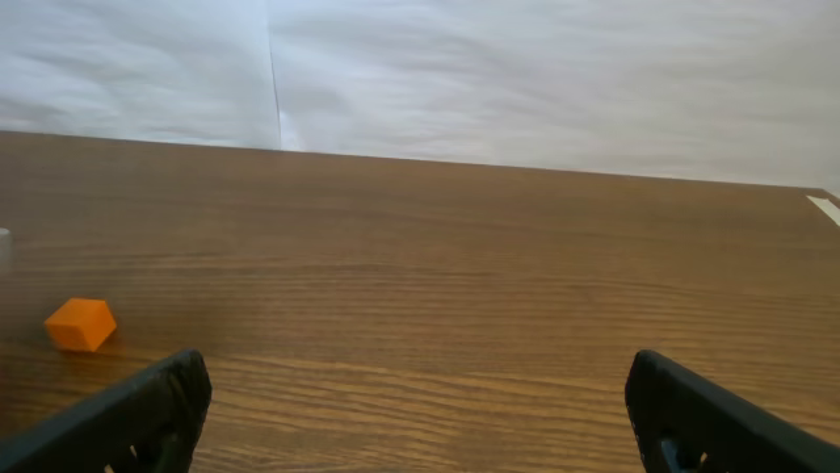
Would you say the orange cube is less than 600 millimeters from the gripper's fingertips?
Yes

